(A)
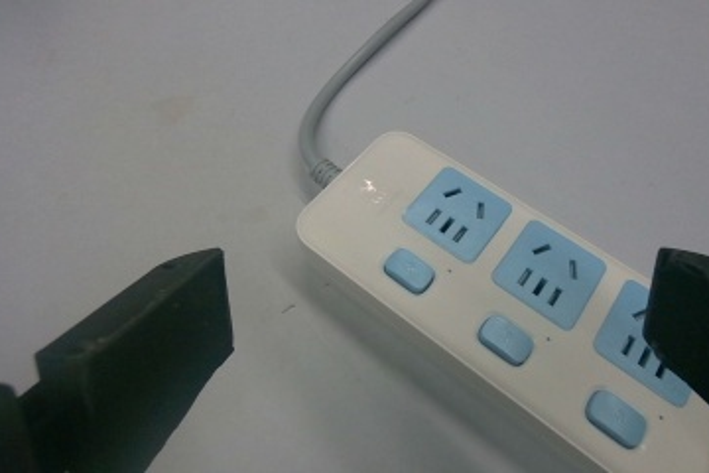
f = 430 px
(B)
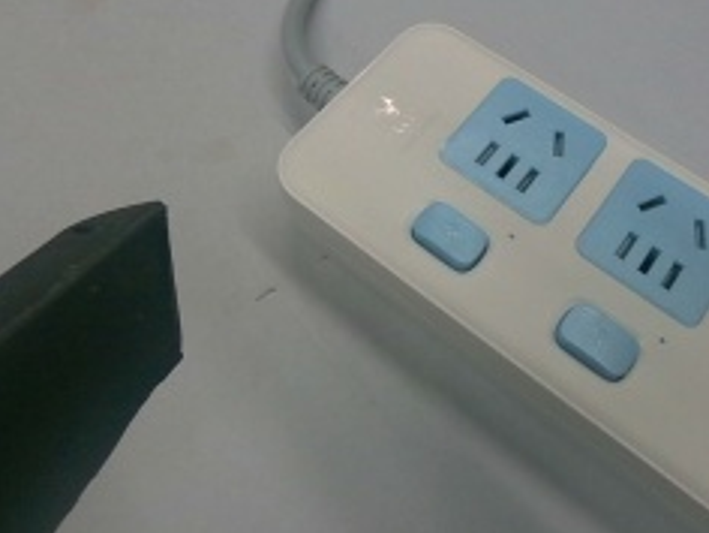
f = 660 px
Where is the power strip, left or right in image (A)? Right.
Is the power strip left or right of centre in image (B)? Right.
